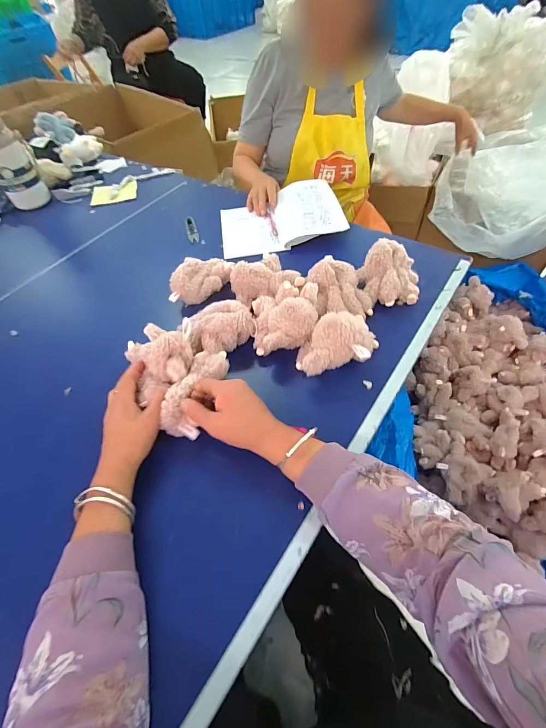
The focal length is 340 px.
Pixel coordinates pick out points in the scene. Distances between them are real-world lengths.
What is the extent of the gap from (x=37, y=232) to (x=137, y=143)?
2.206 feet

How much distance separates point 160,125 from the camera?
1.340 meters

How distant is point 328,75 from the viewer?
822mm

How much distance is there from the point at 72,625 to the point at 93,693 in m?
0.054

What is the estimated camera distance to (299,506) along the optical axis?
16.08 inches

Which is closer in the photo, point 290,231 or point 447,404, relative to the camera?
point 290,231

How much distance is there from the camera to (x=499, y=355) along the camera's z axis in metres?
0.973

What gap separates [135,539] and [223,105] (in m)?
2.396

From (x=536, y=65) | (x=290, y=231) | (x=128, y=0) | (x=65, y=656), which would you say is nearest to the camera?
(x=65, y=656)

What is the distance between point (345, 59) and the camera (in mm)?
800

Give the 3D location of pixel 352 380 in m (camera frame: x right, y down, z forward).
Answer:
(0.121, 0.025, 0.513)

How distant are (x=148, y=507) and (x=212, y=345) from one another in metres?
0.239

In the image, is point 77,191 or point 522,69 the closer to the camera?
point 77,191

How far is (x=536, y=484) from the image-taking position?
2.484ft

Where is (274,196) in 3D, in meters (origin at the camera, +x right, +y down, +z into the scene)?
(0.003, -0.392, 0.790)

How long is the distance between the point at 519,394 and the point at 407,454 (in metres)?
0.334

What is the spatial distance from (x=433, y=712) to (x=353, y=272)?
1.880ft

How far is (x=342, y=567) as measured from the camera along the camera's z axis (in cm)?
46.0

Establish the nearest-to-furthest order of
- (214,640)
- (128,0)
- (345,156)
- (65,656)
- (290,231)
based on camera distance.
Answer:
1. (65,656)
2. (214,640)
3. (290,231)
4. (345,156)
5. (128,0)

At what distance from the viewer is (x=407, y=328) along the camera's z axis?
56.5 centimetres

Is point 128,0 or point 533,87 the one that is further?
point 128,0

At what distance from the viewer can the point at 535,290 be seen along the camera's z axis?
109.1 cm

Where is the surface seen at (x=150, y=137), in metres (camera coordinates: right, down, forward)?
(-0.484, -0.898, 1.341)
